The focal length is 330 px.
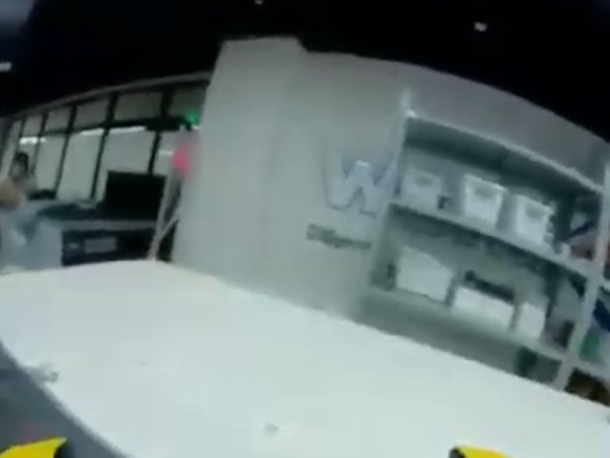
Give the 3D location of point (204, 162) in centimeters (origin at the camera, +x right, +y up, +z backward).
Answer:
(-82.8, 59.1, -269.0)

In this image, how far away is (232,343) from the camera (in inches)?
20.58

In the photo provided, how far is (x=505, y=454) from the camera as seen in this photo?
33.6 centimetres

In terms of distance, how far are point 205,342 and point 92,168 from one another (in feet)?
13.950

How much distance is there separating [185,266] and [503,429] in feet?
8.701

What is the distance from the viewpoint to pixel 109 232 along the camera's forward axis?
212.3 cm

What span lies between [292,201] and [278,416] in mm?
2351

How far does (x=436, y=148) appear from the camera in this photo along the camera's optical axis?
7.480ft

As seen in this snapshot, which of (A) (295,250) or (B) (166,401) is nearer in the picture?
(B) (166,401)

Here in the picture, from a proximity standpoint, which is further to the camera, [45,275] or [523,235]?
[523,235]

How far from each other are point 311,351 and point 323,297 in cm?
199.0

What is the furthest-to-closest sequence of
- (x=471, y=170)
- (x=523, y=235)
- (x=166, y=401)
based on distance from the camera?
(x=471, y=170) > (x=523, y=235) > (x=166, y=401)

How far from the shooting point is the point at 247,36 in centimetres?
268.1

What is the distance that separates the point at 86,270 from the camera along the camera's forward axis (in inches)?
28.34

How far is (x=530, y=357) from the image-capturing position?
207.2cm

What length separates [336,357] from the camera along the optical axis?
57.7 centimetres

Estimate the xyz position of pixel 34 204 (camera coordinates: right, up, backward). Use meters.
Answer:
(-1.916, 0.304, -1.821)

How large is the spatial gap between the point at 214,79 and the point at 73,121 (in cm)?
276.5

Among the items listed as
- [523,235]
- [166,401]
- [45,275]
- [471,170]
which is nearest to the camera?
[166,401]

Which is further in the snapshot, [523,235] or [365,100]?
[365,100]

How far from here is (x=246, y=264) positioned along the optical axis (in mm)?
2637

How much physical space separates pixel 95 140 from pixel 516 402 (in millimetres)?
4800

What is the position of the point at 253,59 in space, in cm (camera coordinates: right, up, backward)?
(-38.3, 153.6, -266.1)
